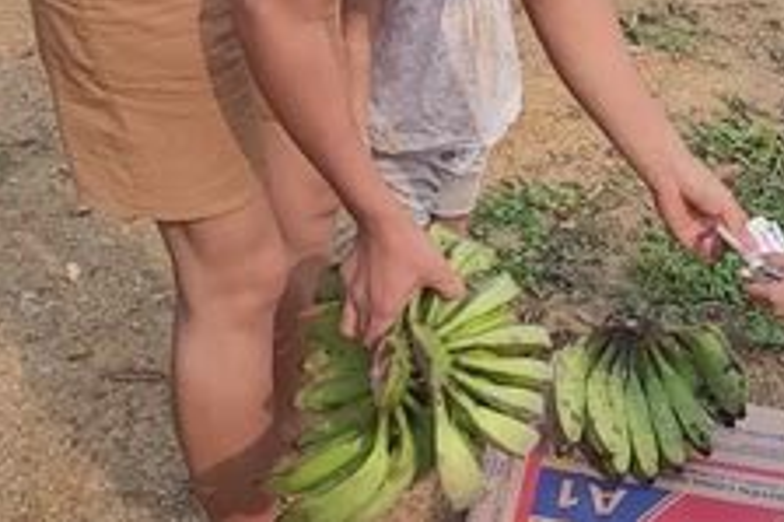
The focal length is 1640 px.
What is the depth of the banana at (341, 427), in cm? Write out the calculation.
Opposite edges: (299, 433), (376, 425)
True size ≈ 11.1 cm
Size in the image = √((376 - 299)² + (433 - 425)²) = 77 px
Depth = focal length × true size / size in the image = 1640 × 11.1 / 77 = 236.4 cm
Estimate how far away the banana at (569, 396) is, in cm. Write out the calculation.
Opposite edges: (572, 341), (571, 443)
True size ≈ 16.9 cm
Size in the image = √((572 - 571)² + (443 - 341)²) = 102 px
Depth = focal length × true size / size in the image = 1640 × 16.9 / 102 = 271.7 cm
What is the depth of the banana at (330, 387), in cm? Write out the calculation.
Opposite edges: (299, 399), (369, 384)
True size ≈ 10.4 cm
Size in the image = √((369 - 299)² + (399 - 384)²) = 72 px
Depth = focal length × true size / size in the image = 1640 × 10.4 / 72 = 236.9 cm
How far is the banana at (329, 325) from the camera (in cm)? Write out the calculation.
Opposite edges: (313, 345), (359, 345)
True size ≈ 6.9 cm
Size in the image = 359 - 313 = 46 px
Depth = focal length × true size / size in the image = 1640 × 6.9 / 46 = 246.0 cm
